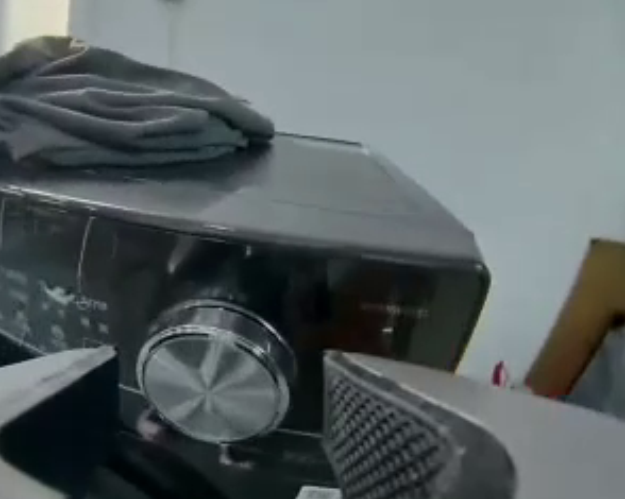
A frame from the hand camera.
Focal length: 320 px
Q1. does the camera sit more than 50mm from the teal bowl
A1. no teal bowl in view

